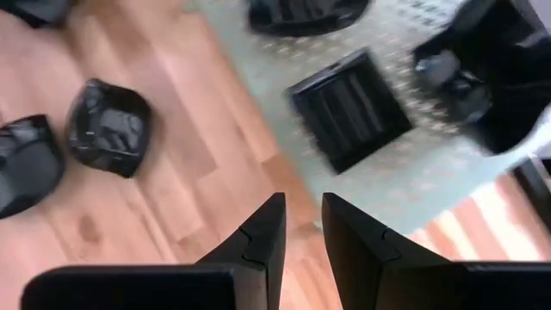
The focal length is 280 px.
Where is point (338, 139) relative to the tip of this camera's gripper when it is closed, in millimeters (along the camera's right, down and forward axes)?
(30, -29, 79)

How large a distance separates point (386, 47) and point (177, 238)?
27.5 centimetres

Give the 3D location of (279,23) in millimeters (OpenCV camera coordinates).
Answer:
(0, -84, 176)

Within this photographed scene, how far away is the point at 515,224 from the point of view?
346 millimetres

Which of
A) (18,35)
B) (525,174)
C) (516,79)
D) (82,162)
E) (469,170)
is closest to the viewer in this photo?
(516,79)

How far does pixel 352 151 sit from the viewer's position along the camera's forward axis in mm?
190

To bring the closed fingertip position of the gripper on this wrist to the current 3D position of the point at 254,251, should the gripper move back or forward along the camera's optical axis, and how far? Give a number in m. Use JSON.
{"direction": "back", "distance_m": 0.047}

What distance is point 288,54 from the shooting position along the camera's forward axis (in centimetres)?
19.7

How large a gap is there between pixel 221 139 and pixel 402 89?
19.8cm

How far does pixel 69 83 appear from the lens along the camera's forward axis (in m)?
0.310

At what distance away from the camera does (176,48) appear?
326 mm

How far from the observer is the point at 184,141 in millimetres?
316

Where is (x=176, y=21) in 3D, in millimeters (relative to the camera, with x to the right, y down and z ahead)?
(-123, -159, 330)

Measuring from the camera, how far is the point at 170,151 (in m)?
0.314

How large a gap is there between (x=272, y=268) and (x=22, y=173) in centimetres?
32.1

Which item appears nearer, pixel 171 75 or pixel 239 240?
pixel 239 240

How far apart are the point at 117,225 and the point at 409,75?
317 millimetres

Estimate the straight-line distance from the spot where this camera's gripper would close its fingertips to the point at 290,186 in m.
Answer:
0.214

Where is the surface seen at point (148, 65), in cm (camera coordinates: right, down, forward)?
(-15.1, -10.4, 32.1)

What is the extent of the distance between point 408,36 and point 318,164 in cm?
12.2

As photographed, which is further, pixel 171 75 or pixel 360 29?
pixel 171 75

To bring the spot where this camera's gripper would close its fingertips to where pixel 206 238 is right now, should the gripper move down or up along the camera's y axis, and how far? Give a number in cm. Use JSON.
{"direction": "down", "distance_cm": 7.3}

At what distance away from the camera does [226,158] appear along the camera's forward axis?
319 mm

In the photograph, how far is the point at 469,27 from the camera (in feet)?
0.551

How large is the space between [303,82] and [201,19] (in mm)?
211

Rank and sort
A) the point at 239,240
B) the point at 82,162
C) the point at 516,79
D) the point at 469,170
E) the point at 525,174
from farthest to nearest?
the point at 525,174 → the point at 82,162 → the point at 469,170 → the point at 516,79 → the point at 239,240

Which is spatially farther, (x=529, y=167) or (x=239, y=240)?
(x=529, y=167)
